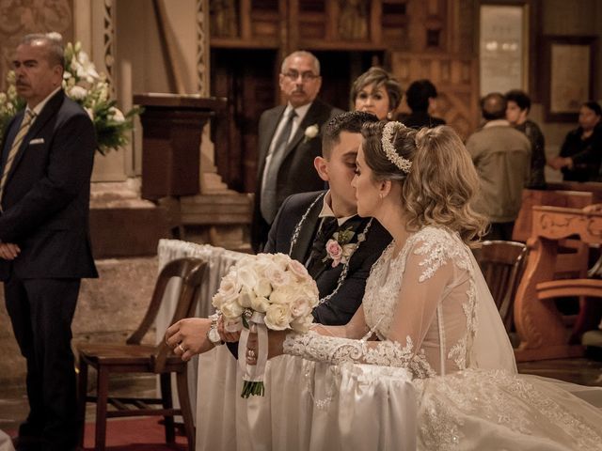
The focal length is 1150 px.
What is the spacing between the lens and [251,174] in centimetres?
1215

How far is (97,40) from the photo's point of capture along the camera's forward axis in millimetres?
7820

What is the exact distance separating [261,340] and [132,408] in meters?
3.00

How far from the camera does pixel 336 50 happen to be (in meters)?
12.0

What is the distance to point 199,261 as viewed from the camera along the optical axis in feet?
15.7

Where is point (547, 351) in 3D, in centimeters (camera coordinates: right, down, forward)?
(153, 78, 715)

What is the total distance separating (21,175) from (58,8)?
9.53 feet

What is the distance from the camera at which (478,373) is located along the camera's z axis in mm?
3104

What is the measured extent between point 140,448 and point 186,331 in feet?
6.80

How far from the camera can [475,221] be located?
10.2 ft

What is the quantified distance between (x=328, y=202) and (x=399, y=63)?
7.90 m

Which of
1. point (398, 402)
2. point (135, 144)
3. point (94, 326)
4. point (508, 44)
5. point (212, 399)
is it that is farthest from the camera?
point (508, 44)

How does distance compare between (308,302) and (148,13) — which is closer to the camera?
(308,302)

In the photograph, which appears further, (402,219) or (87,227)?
(87,227)

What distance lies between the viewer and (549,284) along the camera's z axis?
7.14 m

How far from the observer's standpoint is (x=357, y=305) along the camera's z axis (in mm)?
3598

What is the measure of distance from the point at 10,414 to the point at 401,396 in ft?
11.1

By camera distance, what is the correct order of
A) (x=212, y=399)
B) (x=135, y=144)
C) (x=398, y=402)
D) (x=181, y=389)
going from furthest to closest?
(x=135, y=144) > (x=181, y=389) > (x=212, y=399) > (x=398, y=402)

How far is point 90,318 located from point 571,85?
808 cm

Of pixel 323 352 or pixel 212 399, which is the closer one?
pixel 323 352

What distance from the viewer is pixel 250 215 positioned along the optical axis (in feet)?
23.5

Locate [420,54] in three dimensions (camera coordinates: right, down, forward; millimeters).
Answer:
(1204, -1723, 11578)

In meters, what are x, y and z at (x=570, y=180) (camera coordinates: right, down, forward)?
(2.35, -0.39, 10.04)
